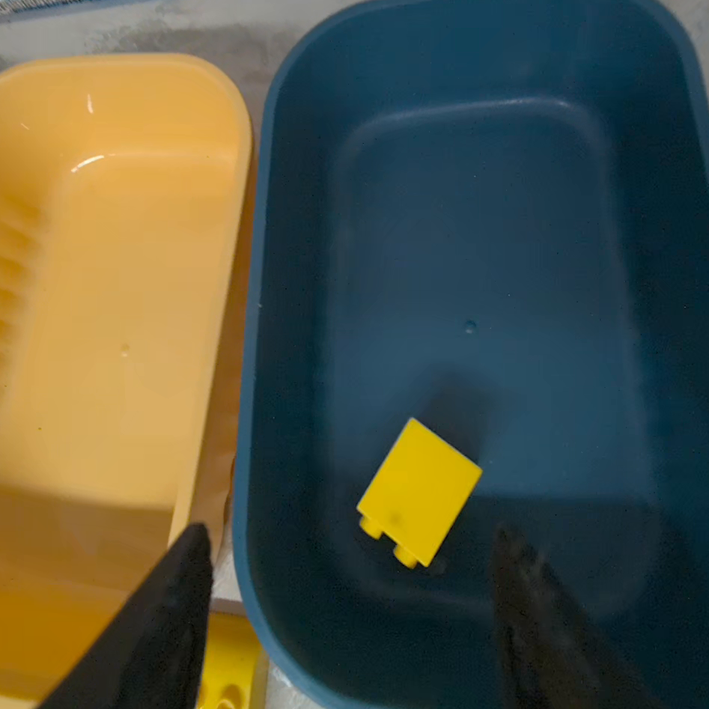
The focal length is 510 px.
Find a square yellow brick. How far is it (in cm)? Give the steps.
Location: (427, 477)
Endpoints: (376, 472), (455, 519)
Size in the image = √((455 - 376)² + (519 - 472)²) = 92 px
Physical size ≈ 3.2 cm
Depth = focal length · physical size / size in the image = 510 · 3.2 / 92 = 17.7 cm
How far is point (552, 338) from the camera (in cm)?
22.3
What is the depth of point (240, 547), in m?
0.166
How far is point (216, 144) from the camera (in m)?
0.277
